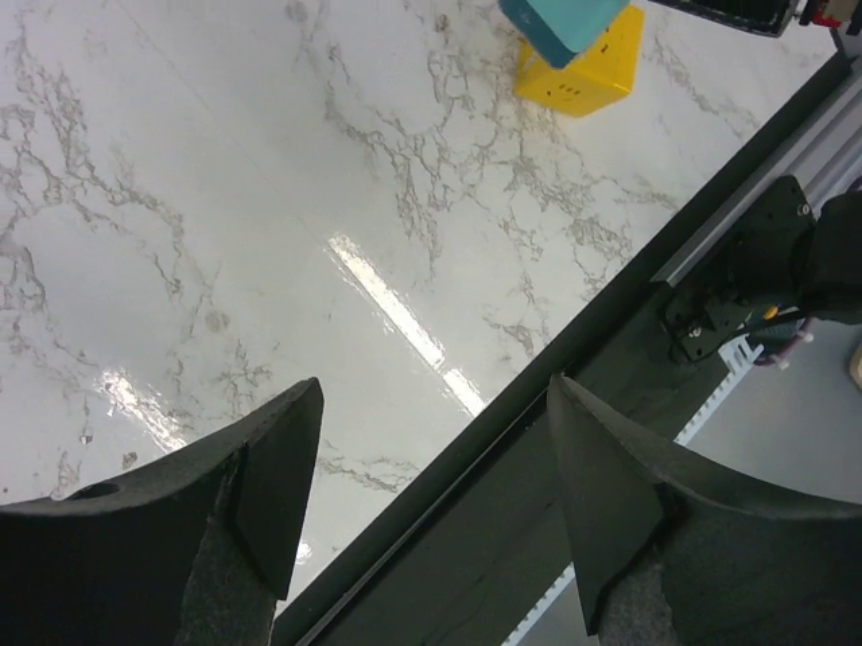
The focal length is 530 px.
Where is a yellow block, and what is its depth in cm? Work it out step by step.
Position in the image: (597, 80)
Opposite edges: (516, 92), (637, 50)
Size in pixels = sqrt((637 - 516)^2 + (92 - 50)^2) = 128 px
Physical size ≈ 8.2 cm
Distance from the camera = focal length * physical size / size in pixels = 530 * 8.2 / 128 = 34.0 cm
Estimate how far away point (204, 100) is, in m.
0.30
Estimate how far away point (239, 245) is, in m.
0.32
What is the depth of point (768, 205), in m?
0.47
